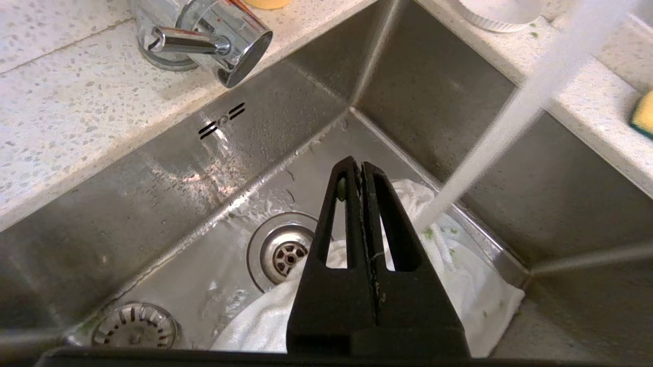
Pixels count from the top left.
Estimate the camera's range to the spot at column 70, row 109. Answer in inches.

The depth of the spot at column 70, row 109 is 8.2 inches.

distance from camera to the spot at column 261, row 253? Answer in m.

The depth of the spot at column 261, row 253 is 0.430 meters.

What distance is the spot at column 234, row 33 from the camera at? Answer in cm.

The spot at column 234, row 33 sits 17.8 centimeters from the camera.

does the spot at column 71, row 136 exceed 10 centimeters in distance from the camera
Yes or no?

Yes.

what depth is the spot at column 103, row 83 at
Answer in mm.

The spot at column 103, row 83 appears at a camera distance of 222 millimeters.

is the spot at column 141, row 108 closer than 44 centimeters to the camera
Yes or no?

Yes.

